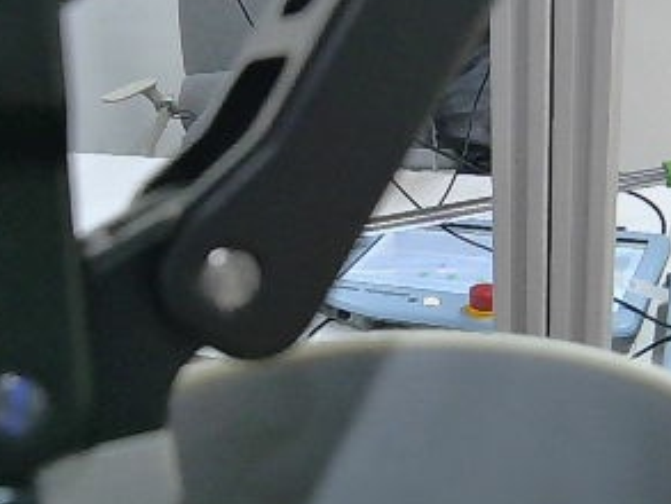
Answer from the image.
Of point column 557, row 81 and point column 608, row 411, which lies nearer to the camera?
The closer one is point column 608, row 411.
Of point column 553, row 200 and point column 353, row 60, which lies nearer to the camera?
The closer one is point column 353, row 60.
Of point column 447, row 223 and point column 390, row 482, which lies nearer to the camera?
The closer one is point column 390, row 482.
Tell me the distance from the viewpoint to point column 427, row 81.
90 millimetres, roughly.
